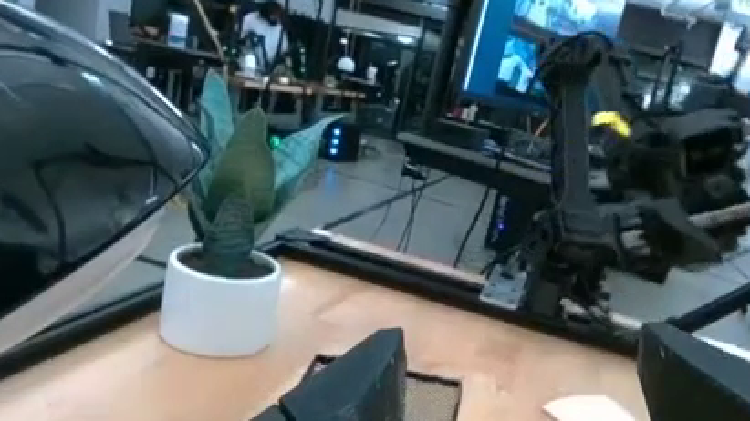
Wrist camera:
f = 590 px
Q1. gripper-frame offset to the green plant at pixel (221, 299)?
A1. 8.5 inches left, then 6.3 inches down, then 13.9 inches forward

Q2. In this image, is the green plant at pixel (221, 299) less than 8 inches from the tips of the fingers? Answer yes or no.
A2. no

